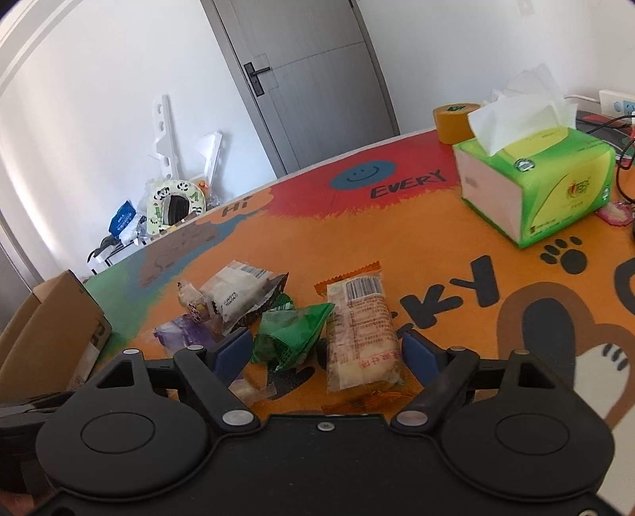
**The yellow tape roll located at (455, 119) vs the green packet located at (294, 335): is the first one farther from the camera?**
yes

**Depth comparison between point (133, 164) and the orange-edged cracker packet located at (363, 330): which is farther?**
point (133, 164)

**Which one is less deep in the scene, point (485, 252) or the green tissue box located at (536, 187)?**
the green tissue box located at (536, 187)

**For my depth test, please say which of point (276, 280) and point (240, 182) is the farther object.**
point (240, 182)

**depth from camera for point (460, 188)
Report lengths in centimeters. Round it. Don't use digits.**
twenty-eight centimetres

